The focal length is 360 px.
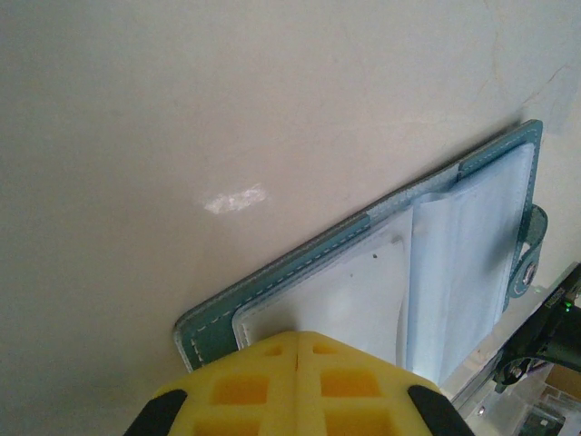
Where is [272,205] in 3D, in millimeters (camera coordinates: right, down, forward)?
(-4, -3, 78)

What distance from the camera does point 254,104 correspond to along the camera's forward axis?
66 mm

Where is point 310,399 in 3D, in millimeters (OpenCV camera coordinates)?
(3, 31, 61)

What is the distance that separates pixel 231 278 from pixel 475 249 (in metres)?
0.119

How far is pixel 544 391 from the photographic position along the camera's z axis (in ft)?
2.159

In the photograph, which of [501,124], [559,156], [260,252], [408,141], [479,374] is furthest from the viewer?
[479,374]

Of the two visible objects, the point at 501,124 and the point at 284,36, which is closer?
the point at 284,36

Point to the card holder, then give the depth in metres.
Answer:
(390, 282), 0.117 metres

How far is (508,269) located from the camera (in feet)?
0.642

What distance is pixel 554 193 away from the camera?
223 mm

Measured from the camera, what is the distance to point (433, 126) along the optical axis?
106 mm

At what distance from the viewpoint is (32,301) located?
54 millimetres

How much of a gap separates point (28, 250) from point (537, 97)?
0.180m

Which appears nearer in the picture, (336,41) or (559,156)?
(336,41)

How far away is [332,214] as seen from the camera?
92mm

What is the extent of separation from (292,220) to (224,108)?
0.031 m

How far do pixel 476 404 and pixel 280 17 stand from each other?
0.386 metres

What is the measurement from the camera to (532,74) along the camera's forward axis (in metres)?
0.136
